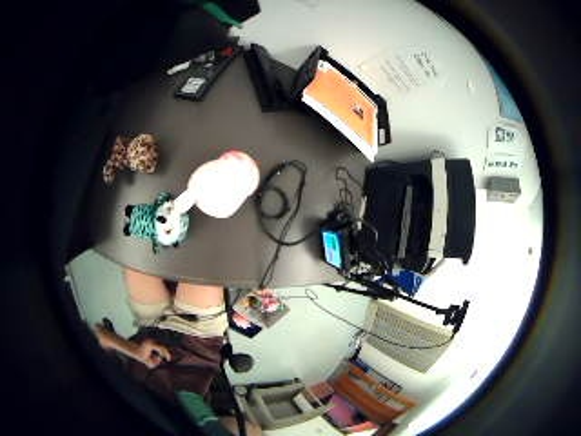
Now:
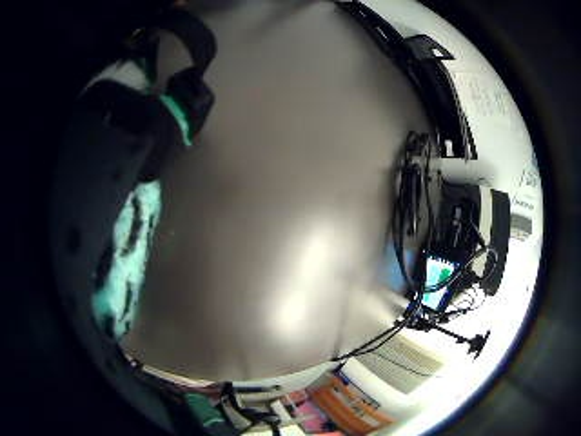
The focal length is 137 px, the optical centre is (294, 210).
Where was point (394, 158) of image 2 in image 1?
[259, 185]
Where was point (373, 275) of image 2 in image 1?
[256, 234]
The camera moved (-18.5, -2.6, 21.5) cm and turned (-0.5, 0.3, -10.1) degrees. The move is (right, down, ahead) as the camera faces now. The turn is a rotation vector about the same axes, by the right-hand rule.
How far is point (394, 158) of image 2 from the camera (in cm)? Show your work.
Same point in image 1: (259, 185)
Lens distortion: too large to triangulate
Estimated depth ≈ 12.1 cm
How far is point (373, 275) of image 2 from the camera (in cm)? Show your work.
Same point in image 1: (256, 234)
Lens distortion: too large to triangulate
Estimated depth ≈ 11.8 cm
